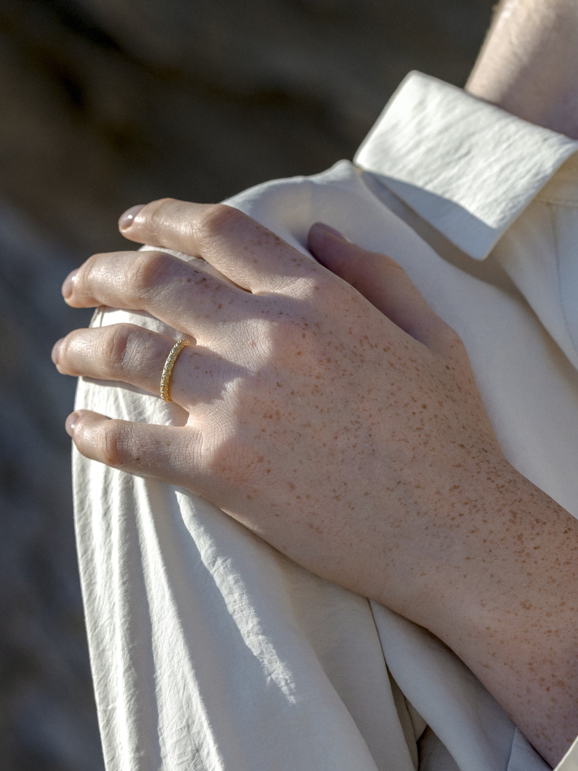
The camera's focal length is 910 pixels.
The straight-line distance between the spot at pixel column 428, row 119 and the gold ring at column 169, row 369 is 6.8 inches.
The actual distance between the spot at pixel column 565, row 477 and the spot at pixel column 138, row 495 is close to 6.0 inches.
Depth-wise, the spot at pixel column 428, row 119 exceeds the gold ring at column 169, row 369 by 3.9 inches.
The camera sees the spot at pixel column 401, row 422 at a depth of 11.2 inches.
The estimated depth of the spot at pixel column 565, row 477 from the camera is 12.9 inches.
